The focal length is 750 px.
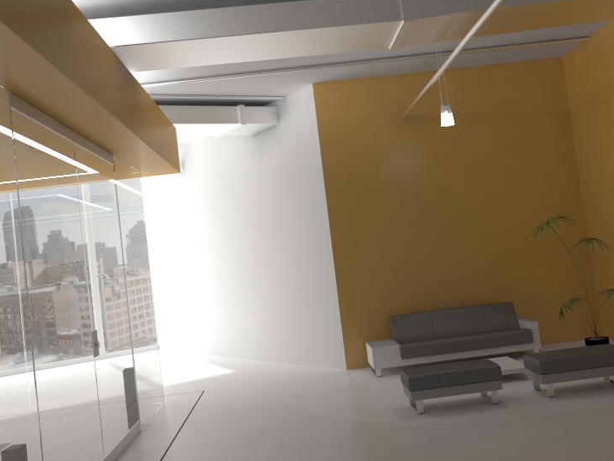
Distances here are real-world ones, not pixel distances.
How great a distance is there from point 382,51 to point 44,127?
5.33m

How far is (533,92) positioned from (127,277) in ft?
22.9

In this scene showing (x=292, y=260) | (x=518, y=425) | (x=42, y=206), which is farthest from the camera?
(x=292, y=260)

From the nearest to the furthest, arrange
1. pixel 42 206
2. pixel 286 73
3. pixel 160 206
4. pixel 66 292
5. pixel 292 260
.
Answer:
pixel 42 206 → pixel 66 292 → pixel 286 73 → pixel 292 260 → pixel 160 206

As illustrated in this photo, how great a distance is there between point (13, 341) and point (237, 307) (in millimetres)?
9467

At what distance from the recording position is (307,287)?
1236 cm

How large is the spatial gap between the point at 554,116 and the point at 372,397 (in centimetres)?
563

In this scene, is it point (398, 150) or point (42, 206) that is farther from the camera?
point (398, 150)

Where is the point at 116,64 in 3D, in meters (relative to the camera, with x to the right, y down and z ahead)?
(-1.86, -1.63, 7.32)

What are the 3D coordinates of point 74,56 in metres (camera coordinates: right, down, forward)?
(-1.77, -1.32, 5.69)

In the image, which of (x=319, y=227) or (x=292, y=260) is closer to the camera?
(x=319, y=227)

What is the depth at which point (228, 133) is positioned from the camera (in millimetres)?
13138

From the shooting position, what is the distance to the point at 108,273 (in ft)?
26.9

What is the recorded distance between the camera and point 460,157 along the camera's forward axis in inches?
464

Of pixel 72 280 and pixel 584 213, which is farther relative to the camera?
pixel 584 213

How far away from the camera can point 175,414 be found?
31.6ft

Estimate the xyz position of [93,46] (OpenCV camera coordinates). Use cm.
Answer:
(-182, -157, 637)

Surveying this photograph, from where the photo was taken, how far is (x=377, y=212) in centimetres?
1170

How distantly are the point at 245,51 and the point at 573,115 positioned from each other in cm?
619

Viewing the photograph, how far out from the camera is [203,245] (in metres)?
15.8

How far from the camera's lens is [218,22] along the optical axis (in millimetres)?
7328

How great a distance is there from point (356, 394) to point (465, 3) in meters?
4.90

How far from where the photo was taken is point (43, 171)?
6.28m
